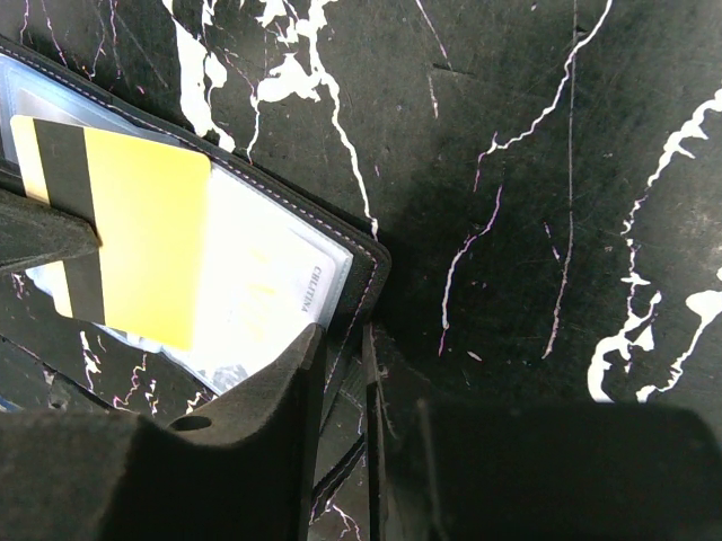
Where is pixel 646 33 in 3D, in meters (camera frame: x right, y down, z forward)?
(0.053, -0.044, 0.090)

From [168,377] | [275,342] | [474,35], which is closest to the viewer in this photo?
[474,35]

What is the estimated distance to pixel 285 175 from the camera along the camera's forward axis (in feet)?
0.46

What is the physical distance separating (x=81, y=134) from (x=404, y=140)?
9.2cm

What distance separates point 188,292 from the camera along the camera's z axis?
0.571ft

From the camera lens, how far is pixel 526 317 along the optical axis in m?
0.13

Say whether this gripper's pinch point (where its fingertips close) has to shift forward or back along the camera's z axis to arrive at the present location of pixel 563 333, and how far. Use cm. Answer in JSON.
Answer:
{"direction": "back", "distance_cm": 2.6}

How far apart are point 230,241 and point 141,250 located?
3.4 centimetres

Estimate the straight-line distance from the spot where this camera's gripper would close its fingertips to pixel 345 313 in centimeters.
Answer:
0.7

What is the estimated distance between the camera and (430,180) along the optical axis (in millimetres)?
122

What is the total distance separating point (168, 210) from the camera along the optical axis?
15.3cm

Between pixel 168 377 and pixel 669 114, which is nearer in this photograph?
pixel 669 114

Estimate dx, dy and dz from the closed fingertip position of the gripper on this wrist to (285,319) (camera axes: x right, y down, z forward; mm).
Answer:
(-18, -3, 9)

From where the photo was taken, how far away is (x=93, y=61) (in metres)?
0.15

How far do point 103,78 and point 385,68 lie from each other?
97 mm

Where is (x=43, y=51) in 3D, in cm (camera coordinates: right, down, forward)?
(-10.4, -7.2, 16.1)

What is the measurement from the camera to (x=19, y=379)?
30.1cm

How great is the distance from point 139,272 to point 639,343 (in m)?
0.15

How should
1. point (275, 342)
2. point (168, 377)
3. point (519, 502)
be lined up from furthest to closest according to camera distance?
point (168, 377), point (275, 342), point (519, 502)

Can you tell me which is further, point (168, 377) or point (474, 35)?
point (168, 377)

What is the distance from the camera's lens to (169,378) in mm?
216

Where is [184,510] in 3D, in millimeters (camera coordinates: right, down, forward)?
(-16, 21, 43)

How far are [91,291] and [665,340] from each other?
0.18 metres

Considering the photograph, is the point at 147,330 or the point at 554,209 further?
the point at 147,330

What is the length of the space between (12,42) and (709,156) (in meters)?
0.20

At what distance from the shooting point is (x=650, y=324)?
113 millimetres

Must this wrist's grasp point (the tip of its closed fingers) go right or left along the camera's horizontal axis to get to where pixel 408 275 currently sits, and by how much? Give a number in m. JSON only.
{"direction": "right", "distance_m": 0.019}
